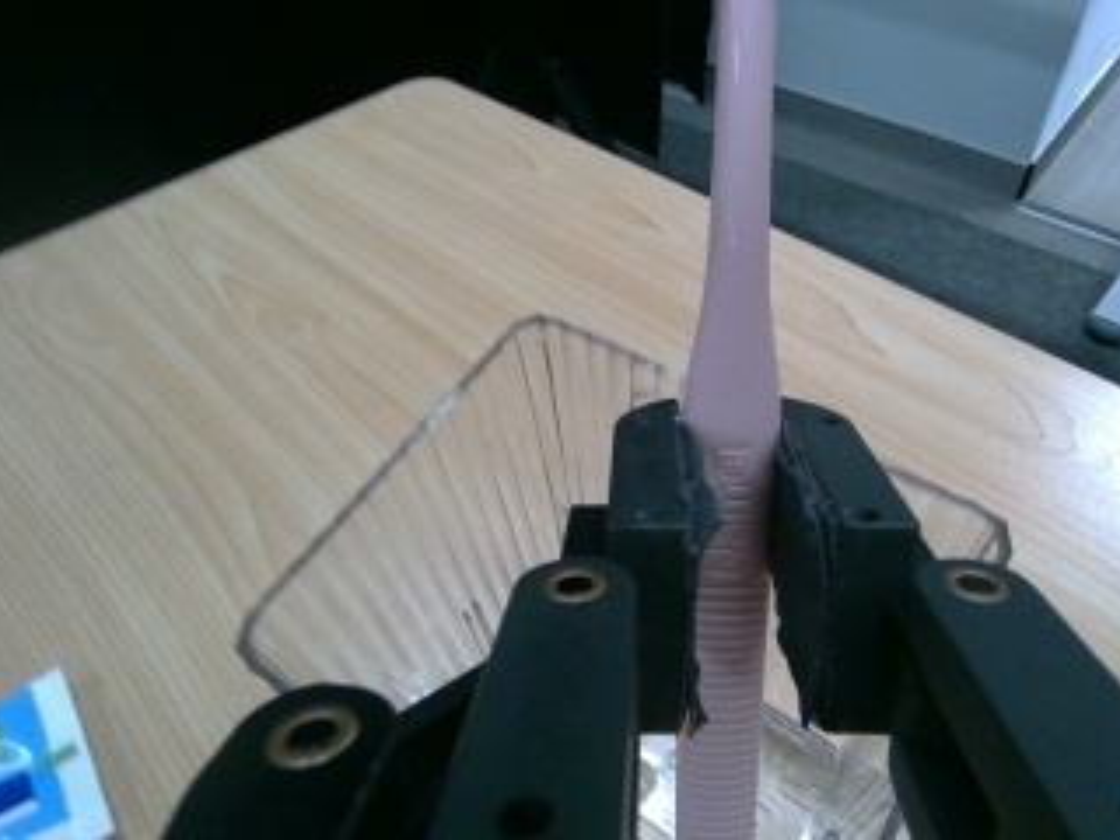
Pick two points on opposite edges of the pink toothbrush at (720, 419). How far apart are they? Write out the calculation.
True size ≈ 1.2 cm
Opposite edges: (680, 419), (778, 420)
Size in pixels = √((778 - 680)² + (420 - 419)²) = 98 px
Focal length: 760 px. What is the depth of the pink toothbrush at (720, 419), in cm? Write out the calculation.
Depth = focal length · true size / size in pixels = 760 · 1.2 / 98 = 9.3 cm
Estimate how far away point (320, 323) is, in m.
0.347
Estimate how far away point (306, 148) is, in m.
0.454
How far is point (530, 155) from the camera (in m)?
0.442
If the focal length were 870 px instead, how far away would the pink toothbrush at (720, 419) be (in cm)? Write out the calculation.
Depth = focal length · true size / size in pixels = 870 · 1.2 / 98 = 10.7 cm
